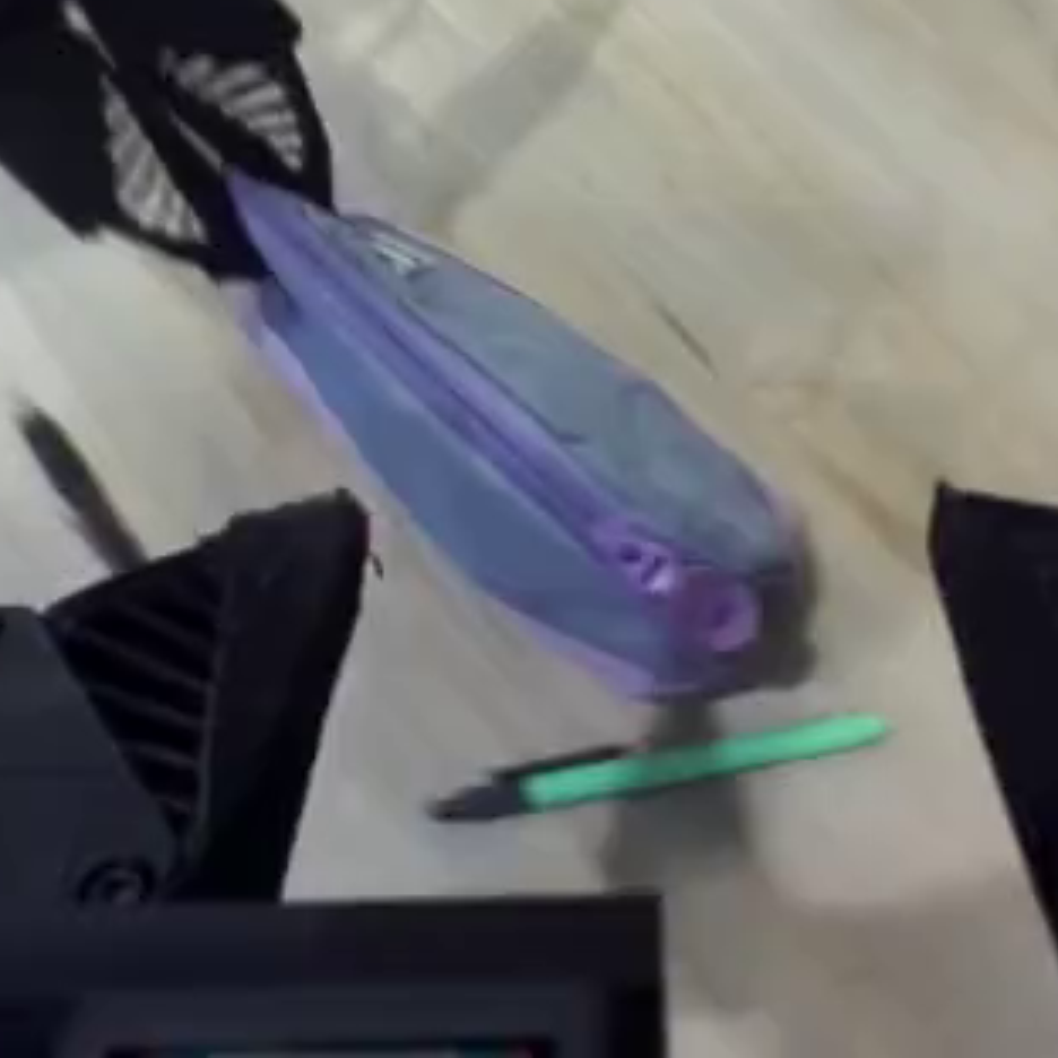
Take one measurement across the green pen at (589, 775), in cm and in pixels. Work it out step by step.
Physical span ≈ 14.6 cm
Edges: (430, 806), (883, 720)
Span in the image = √((883 − 430)² + (806 − 720)²) = 461 px
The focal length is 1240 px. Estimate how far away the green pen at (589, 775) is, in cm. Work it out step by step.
Distance from the camera = focal length × physical span ÷ span in the image = 1240 × 14.6 ÷ 461 = 39.3 cm
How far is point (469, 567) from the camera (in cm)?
38.1
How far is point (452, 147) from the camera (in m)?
0.467
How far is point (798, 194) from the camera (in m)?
0.438
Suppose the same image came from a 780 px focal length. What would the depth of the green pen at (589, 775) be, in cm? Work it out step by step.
Distance from the camera = focal length × physical span ÷ span in the image = 780 × 14.6 ÷ 461 = 24.7 cm
